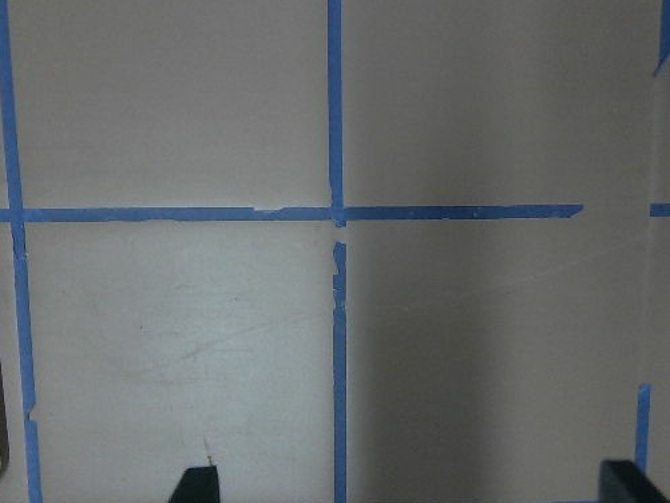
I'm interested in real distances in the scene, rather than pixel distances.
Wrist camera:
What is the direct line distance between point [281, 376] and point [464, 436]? 0.154 m.
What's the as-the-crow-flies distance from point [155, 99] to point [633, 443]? 0.456 m.
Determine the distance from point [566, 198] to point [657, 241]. 0.079 m.
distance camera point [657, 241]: 0.467 m.
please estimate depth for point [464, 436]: 0.496 m.
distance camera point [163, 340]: 0.490 m.
